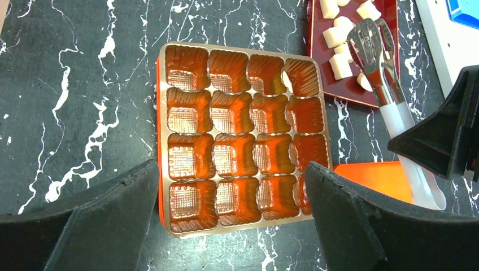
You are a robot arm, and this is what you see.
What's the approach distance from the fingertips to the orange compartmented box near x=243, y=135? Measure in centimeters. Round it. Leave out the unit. 8
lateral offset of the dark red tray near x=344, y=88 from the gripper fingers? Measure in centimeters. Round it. right by 17
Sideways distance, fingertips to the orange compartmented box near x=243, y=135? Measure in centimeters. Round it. right by 1
